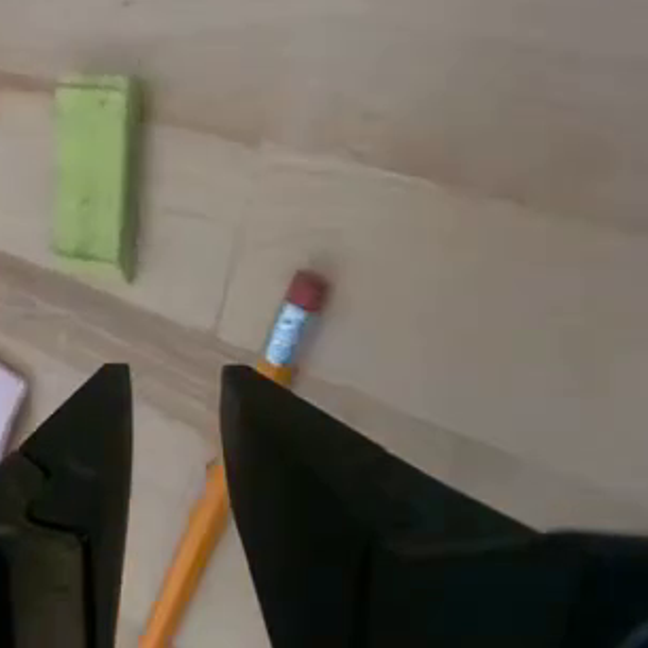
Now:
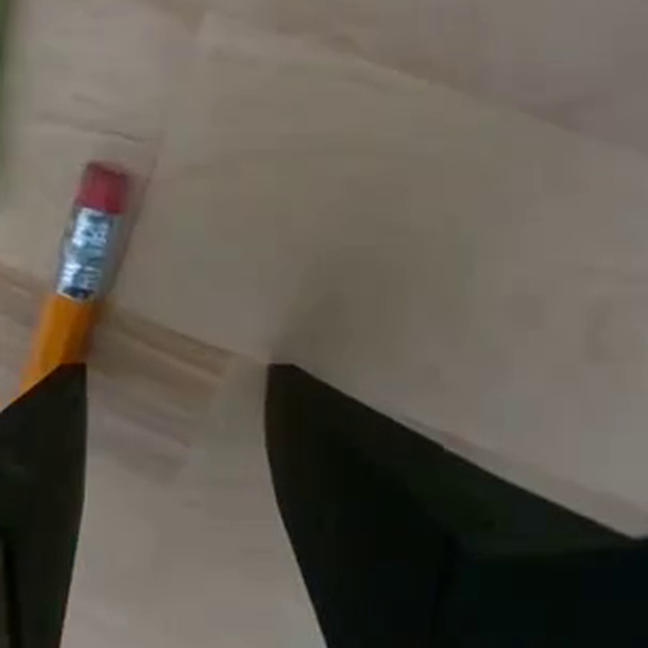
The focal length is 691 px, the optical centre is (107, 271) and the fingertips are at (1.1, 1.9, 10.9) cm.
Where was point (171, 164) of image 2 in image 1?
[248, 240]
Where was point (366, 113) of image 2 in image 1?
[376, 201]
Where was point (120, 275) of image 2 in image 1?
[221, 315]
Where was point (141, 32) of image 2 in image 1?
[224, 157]
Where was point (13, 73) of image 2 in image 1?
[147, 186]
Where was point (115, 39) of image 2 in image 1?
[208, 162]
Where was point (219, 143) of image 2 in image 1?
[279, 226]
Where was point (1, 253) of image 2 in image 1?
[145, 302]
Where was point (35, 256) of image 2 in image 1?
[166, 303]
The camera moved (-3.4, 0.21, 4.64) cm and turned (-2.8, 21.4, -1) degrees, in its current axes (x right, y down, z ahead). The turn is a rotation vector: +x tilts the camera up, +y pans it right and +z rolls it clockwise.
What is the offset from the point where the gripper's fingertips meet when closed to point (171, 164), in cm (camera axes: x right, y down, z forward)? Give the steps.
Same point in image 1: (248, 240)
Lens distortion: small
Without the rotation = (248, 240) rotated by (2.8, -21.4, 1) degrees = (-12, 206)
Disparity in x = -12 - 171 = -183 px
Pixels from centre = -12 - 107 = -119 px
Depth = (focal length * move right - pixels from centre * move ahead) / disparity = (691 * (-3.4) - (-119) * 4.64) / (-183) = (-2349.4 - (-552.16)) / (-183) = -1797.24 / (-183) = 9.8 cm
Right of the camera = (x - centre x) * depth / focal length = (171 - 107) * 9.8 / 691 = 0.9 cm
Down from the camera = (y - centre y) * depth / focal length = (164 - 271) * 9.8 / 691 = -1.5 cm
From the fingertips = (right, down, depth) - fingertips = (0.9, -1.5, 9.8) - (1.1, 1.9, 10.9) = (-0.2, -3.4, -1.1) cm
Between the fingers? no
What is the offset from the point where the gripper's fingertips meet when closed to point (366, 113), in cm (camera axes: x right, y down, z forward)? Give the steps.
Same point in image 1: (376, 201)
Lens distortion: small
Without the rotation = (376, 201) rotated by (2.8, -21.4, 1) degrees = (107, 175)
Disparity in x = 107 - 366 = -259 px
Pixels from centre = 107 - 107 = 0 px
Depth = (focal length * move right - pixels from centre * move ahead) / disparity = (691 * (-3.4) - 0 * 4.64) / (-259) = (-2349.4 - 0) / (-259) = -2349.4 / (-259) = 9.1 cm
Right of the camera = (x - centre x) * depth / focal length = (366 - 107) * 9.1 / 691 = 3.4 cm
Down from the camera = (y - centre y) * depth / focal length = (113 - 271) * 9.1 / 691 = -2.1 cm
From the fingertips = (right, down, depth) - fingertips = (3.4, -2.1, 9.1) - (1.1, 1.9, 10.9) = (2.3, -4.0, -1.8) cm
Between the fingers? no
